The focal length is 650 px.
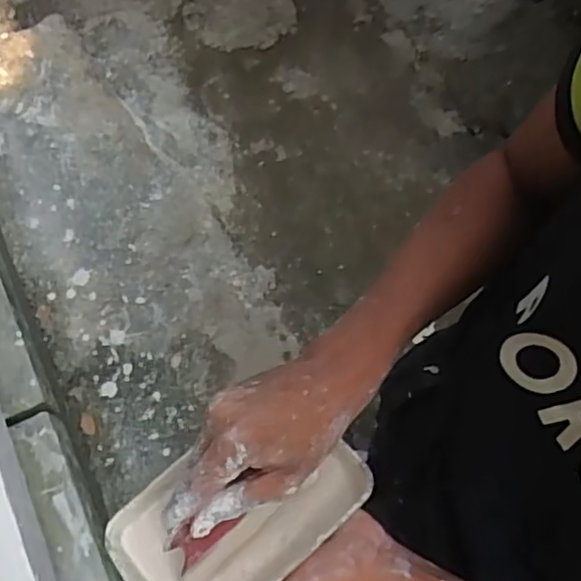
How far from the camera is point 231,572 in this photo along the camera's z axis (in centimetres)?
44.4

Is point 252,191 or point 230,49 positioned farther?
point 230,49

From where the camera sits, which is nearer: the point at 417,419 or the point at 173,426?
the point at 417,419

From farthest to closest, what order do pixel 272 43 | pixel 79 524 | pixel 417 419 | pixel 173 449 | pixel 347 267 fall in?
pixel 272 43
pixel 347 267
pixel 173 449
pixel 79 524
pixel 417 419

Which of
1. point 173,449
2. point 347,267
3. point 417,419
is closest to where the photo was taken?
point 417,419

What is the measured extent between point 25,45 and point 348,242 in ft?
3.90

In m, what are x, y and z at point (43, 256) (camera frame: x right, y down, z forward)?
(-0.666, -0.090, 1.771)

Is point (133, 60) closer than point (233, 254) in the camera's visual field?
No

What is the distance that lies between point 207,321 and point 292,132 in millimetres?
650

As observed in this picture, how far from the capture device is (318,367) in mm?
410

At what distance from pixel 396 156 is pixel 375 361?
1.54 metres

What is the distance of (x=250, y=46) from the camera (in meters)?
2.11

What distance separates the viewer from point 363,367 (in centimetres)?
41.4

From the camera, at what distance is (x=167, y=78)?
2098mm

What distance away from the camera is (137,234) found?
1819mm

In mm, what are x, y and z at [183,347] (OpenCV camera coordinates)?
(-274, 146, 1666)

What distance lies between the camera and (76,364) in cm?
162.2

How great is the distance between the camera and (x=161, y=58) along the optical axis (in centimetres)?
212.1

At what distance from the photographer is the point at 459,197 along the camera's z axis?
0.46 meters

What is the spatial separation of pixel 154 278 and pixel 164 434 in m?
0.43

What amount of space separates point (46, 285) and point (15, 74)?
0.73m

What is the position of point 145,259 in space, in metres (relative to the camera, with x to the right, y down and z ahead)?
(-0.394, -0.083, 1.777)

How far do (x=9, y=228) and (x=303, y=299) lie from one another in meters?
0.84
